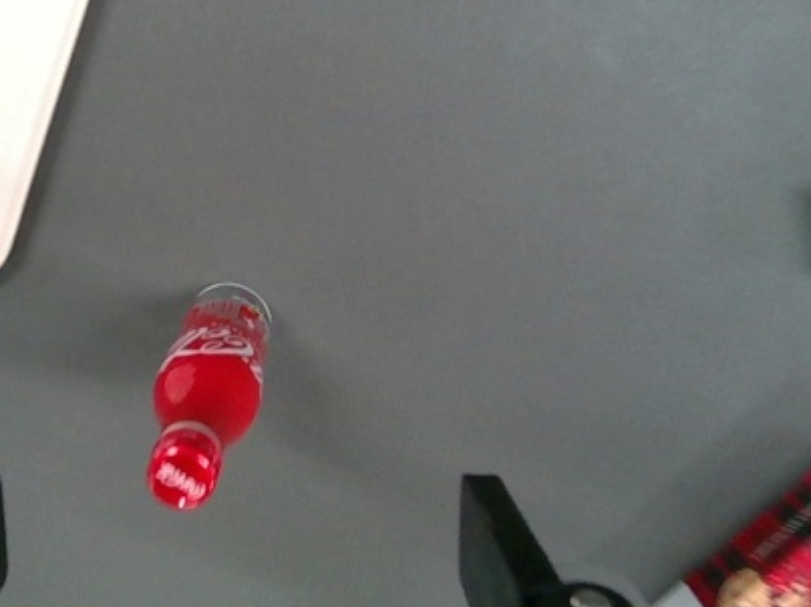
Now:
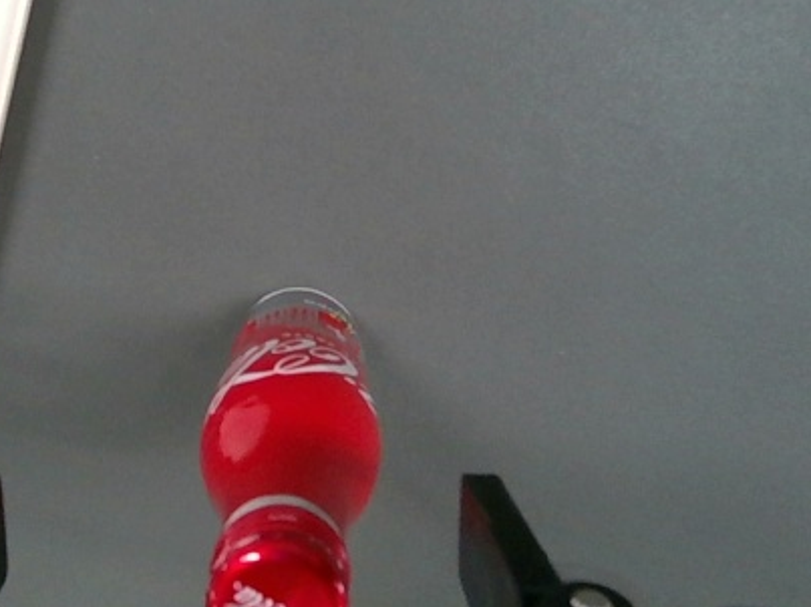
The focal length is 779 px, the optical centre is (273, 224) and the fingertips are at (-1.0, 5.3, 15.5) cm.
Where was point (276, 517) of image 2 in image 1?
[187, 434]
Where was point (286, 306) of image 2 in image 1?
[220, 299]
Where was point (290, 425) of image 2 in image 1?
[205, 386]
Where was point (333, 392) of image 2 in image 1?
[233, 368]
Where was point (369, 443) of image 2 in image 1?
[250, 400]
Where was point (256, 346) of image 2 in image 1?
[194, 330]
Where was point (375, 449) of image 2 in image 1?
[254, 403]
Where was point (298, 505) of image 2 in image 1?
[201, 430]
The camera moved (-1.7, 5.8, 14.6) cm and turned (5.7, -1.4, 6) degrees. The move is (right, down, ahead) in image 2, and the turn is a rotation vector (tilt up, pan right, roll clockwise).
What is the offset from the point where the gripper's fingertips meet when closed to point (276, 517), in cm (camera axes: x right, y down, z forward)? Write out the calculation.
Same point in image 1: (187, 434)
Lens distortion: small
Corrected for the turn = (187, 434) rotated by (-5.7, 1.4, -6) degrees = (231, 526)
Disparity in x = 231 - 276 = -45 px
Pixels from centre = 231 - 273 = -42 px
Depth = (focal length * move right - pixels from centre * move ahead) / disparity = (779 * (-1.7) - (-42) * 14.6) / (-45) = (-1324.3 - (-613.2)) / (-45) = -711.1 / (-45) = 15.8 cm
Right of the camera = (x - centre x) * depth / focal length = (276 - 273) * 15.8 / 779 = 0.1 cm
Down from the camera = (y - centre y) * depth / focal length = (517 - 224) * 15.8 / 779 = 5.9 cm
Offset = (right, down, depth) - fingertips = (0.1, 5.9, 15.8) - (-1.0, 5.3, 15.5) = (1.1, 0.6, 0.3) cm
Between the fingers? yes
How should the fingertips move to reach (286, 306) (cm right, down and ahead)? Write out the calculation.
Same point in image 1: (220, 299)
Lens distortion: small
Corrected for the turn = (220, 299) rotated by (-5.7, 1.4, -6) degrees = (251, 382)
Disparity in y = 382 - 306 = 76 px
Pixels from centre = 382 - 224 = 158 px
Depth = (focal length * move down - pixels from centre * move ahead) / disparity = (779 * 5.8 - 158 * 14.6) / 76 = (4518.2 - 2306.8) / 76 = 2211.4 / 76 = 29.1 cm
Right of the camera = (x - centre x) * depth / focal length = (286 - 273) * 29.1 / 779 = 0.5 cm
Down from the camera = (y - centre y) * depth / focal length = (306 - 224) * 29.1 / 779 = 3.1 cm
Offset = (right, down, depth) - fingertips = (0.5, 3.1, 29.1) - (-1.0, 5.3, 15.5) = (1.5, -2.2, 13.6) cm
Between the fingers? no
